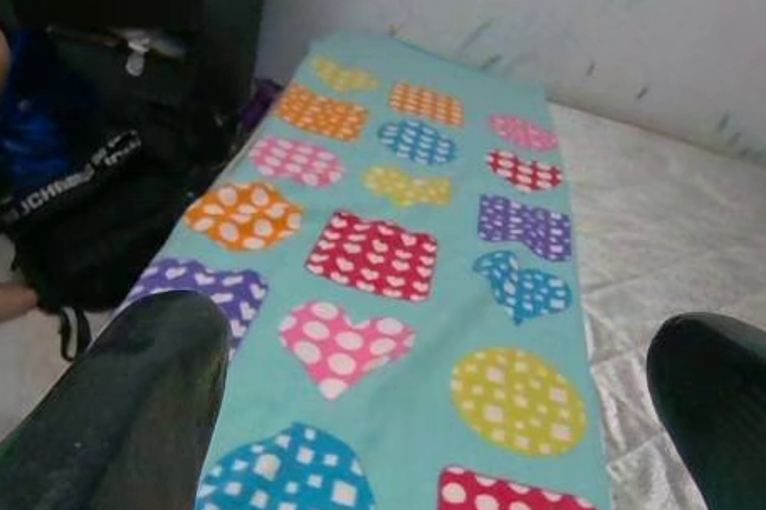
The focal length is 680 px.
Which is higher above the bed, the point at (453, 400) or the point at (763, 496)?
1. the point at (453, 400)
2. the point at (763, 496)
2
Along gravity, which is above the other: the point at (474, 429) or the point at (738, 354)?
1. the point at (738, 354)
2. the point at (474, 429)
1
